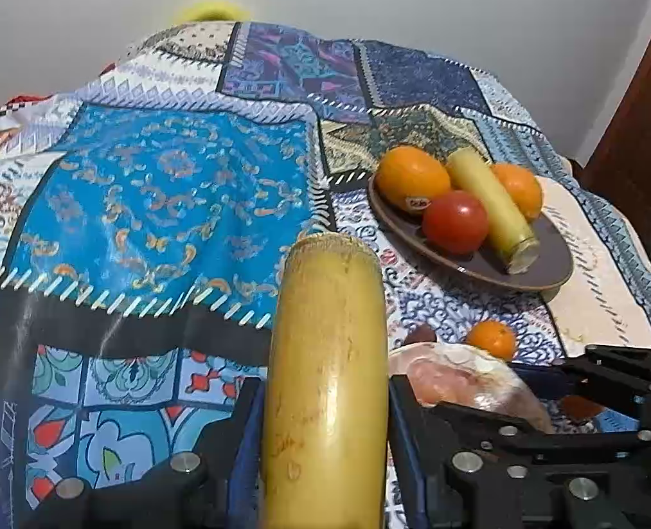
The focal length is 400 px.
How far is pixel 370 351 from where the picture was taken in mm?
98

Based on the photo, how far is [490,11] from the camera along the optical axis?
1.248m

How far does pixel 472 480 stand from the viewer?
6.4 centimetres

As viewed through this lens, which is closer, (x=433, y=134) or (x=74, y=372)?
(x=74, y=372)

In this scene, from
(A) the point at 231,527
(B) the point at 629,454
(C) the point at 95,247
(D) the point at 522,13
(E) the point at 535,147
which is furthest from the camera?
(D) the point at 522,13

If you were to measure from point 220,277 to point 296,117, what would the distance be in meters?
0.242

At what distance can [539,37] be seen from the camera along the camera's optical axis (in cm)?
136.5

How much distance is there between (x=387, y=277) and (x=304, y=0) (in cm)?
123.2

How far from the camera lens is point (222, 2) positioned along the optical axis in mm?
1037

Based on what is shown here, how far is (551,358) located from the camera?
246mm

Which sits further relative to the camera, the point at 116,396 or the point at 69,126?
the point at 69,126

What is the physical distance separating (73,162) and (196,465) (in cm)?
25.6

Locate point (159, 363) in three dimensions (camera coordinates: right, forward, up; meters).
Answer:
(-0.084, 0.182, -0.049)

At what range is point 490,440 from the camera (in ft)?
0.463

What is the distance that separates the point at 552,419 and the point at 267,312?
19.3cm

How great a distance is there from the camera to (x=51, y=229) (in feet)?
0.649

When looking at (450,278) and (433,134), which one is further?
(433,134)

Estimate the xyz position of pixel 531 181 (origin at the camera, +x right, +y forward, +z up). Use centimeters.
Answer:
(18.9, 32.4, 7.9)

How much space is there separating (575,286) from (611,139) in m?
2.117

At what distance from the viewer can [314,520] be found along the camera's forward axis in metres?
0.076

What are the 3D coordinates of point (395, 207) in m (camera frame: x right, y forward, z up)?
(0.057, 0.317, 0.046)

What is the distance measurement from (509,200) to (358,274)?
9.23 inches

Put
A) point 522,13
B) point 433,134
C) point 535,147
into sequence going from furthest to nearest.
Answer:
1. point 522,13
2. point 535,147
3. point 433,134
